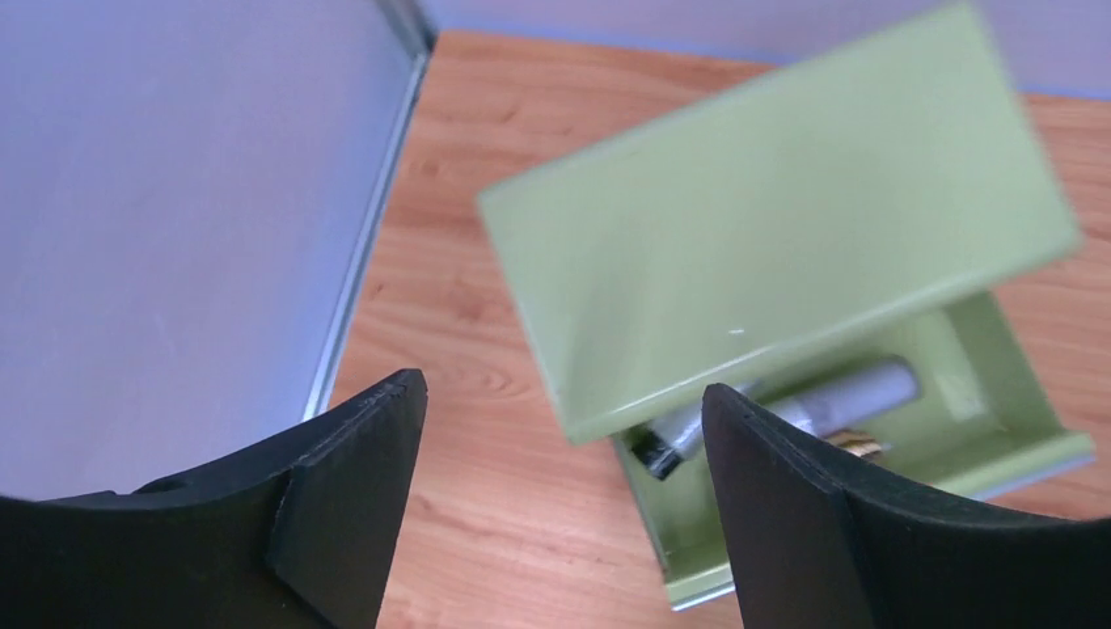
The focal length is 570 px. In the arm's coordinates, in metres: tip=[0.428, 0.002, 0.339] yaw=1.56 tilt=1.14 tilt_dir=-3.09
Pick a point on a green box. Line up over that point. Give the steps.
Green box: at (781, 236)
Going straight down, the gripper lands at: (602, 431)
Error right in the picture: about 0.092 m
Error up in the picture: about 0.097 m
Picture right, in the arm's axes = (cos(yaw), sin(yaw)) = (cos(1.56), sin(1.56)) = (0.011, 1.000)
Picture up, in the arm's axes = (-sin(yaw), cos(yaw)) = (-1.000, 0.011)
Move = error right * picture right + error up * picture up = 0.092 * (0.011, 1.000) + 0.097 * (-1.000, 0.011) = (-0.096, 0.093) m
Target = tip + move = (0.428, 0.002) + (-0.096, 0.093) = (0.332, 0.095) m
Length of the move = sqrt((-0.096)^2 + 0.093^2) = 0.134 m
Lined up to begin with (within 0.02 m)? 0.134 >= 0.02, so no
